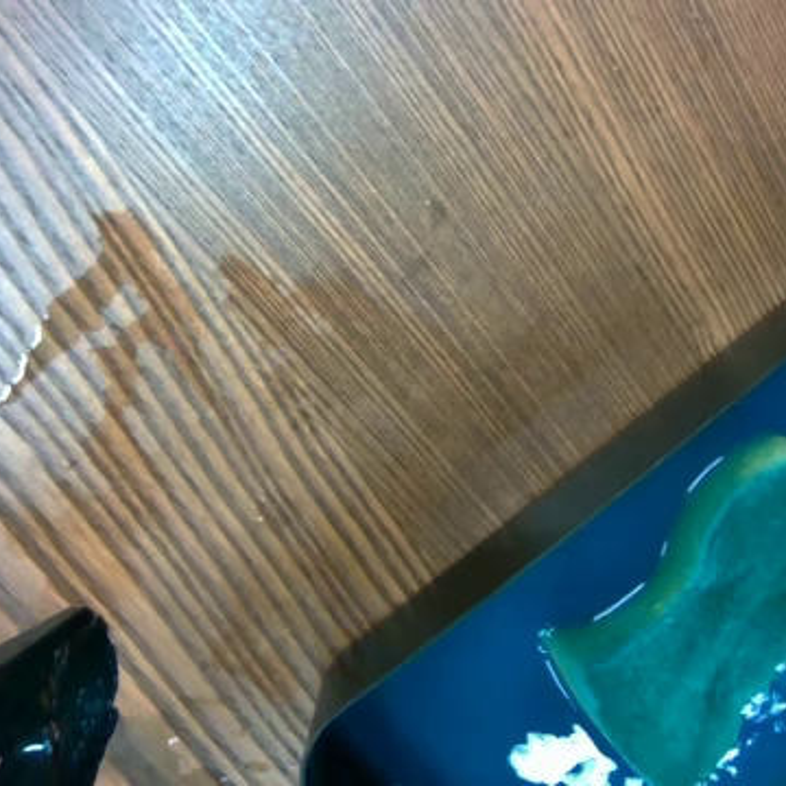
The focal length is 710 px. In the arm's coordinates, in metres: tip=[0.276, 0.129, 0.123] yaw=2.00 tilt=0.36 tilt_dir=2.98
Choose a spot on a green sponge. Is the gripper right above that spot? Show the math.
Green sponge: pixel (669, 662)
Going straight down, the gripper lands at: (364, 432)
Offset right in the image: about 0.097 m
Offset up in the image: about -0.075 m
Image right, in the arm's axes = (cos(yaw), sin(yaw)) = (cos(2.00), sin(2.00)) = (-0.416, 0.909)
Image up, in the arm's axes = (-sin(yaw), cos(yaw)) = (-0.909, -0.416)
Move = offset right * image right + offset up * image up = 0.097 * (-0.416, 0.909) + (-0.075) * (-0.909, -0.416) = (0.028, 0.119) m
New position = tip + move = (0.276, 0.129) + (0.028, 0.119) = (0.304, 0.248) m
Length of the move = sqrt(0.028^2 + 0.119^2) = 0.122 m
Lined up (within 0.02 m)? 0.122 >= 0.02, so no
